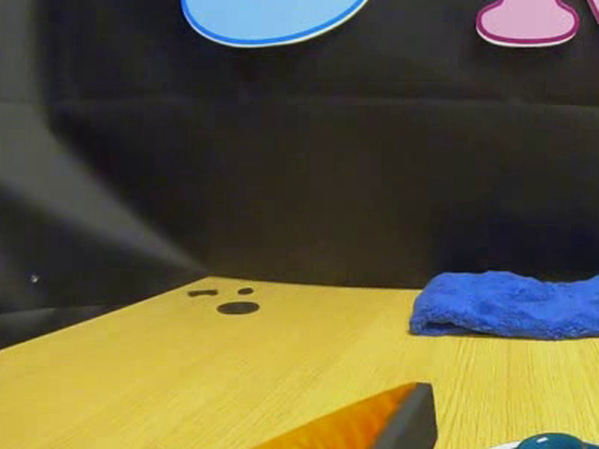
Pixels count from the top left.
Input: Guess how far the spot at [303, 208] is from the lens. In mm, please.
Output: It's roughly 707 mm from the lens.
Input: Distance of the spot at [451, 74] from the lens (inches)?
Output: The camera is 22.2 in from the spot at [451, 74].
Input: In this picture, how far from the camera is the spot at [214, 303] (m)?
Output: Roughly 0.698 m.
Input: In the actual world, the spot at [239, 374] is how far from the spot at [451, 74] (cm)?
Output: Approximately 46.6 cm.
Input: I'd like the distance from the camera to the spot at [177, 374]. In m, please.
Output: 0.422 m from the camera.
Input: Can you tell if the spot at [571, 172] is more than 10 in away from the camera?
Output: yes
